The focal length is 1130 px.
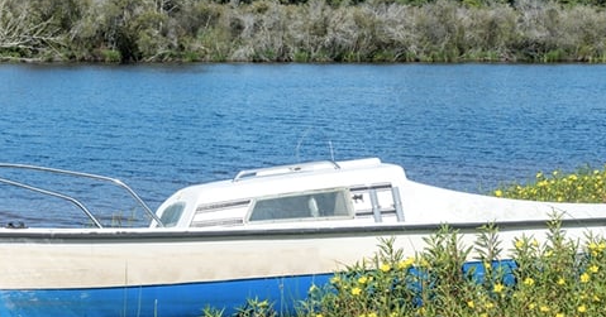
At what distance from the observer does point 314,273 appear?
1121cm

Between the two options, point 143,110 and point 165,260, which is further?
point 143,110

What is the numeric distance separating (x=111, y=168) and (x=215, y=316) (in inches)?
858

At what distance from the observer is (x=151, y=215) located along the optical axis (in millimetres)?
12017

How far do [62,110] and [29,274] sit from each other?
39005 millimetres

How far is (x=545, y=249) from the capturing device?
1042cm

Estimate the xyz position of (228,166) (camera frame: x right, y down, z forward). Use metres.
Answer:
(-2.09, 0.21, 32.10)

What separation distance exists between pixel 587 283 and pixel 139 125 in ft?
113

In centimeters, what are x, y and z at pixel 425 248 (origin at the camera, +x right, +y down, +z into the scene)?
(114, 84, 1050)

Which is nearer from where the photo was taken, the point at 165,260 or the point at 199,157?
the point at 165,260

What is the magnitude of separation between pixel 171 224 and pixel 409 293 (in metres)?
3.84

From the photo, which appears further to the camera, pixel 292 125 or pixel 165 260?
pixel 292 125

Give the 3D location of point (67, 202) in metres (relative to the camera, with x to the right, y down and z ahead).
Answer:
(-4.90, 0.93, 24.00)

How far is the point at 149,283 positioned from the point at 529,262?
3.64 metres

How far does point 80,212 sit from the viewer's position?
2226 centimetres

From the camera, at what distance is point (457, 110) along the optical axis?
51652 millimetres

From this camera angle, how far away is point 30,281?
10970 mm

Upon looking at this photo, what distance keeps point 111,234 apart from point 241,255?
124cm

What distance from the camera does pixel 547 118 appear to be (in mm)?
47372

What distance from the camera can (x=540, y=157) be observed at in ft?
110

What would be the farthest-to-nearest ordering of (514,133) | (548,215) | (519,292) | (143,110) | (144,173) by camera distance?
(143,110)
(514,133)
(144,173)
(548,215)
(519,292)

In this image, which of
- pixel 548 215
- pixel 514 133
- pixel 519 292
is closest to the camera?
pixel 519 292

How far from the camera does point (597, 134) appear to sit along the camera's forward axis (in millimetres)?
40914
